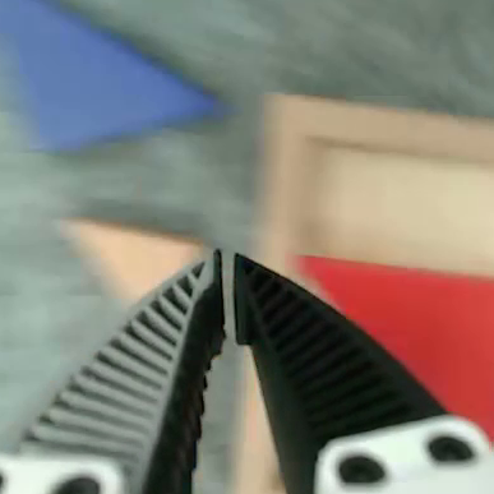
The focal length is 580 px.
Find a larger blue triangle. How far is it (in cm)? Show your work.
Position in the image: (68, 77)
Edges: (33, 133), (99, 26)
Size in the image = √((99 - 33)² + (133 - 26)²) = 126 px
Physical size ≈ 2.9 cm
Depth = focal length × physical size / size in the image = 580 × 2.9 / 126 = 13.3 cm
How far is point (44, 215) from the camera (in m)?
0.149
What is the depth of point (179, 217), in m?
0.151
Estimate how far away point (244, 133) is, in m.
0.144
